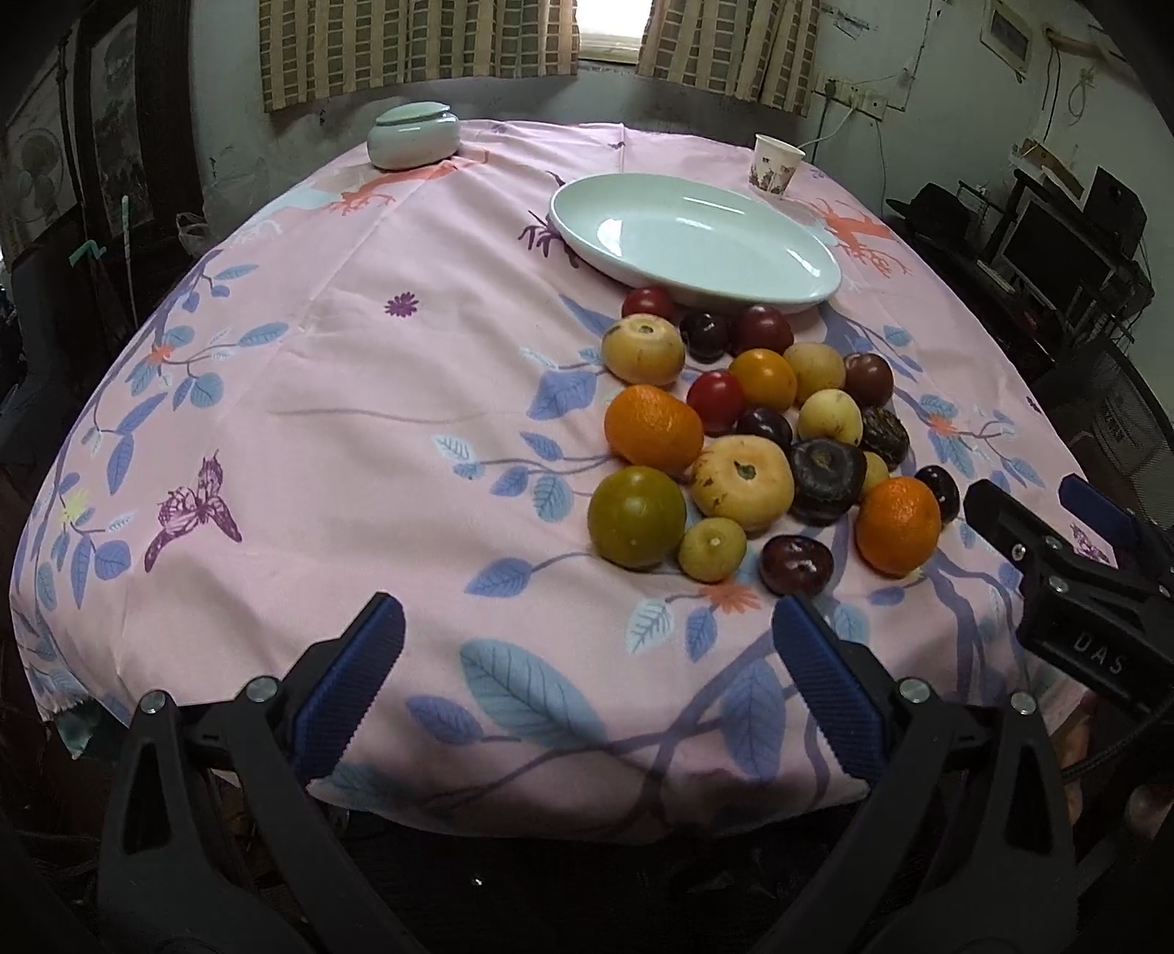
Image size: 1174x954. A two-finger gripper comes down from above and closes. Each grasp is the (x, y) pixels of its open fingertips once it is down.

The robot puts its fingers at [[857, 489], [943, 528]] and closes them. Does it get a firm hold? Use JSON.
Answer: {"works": true}

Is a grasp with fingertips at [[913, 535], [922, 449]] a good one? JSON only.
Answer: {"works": false, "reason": "finger_hits_object"}

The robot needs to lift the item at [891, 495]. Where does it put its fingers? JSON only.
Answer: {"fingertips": [[857, 560], [936, 492]]}

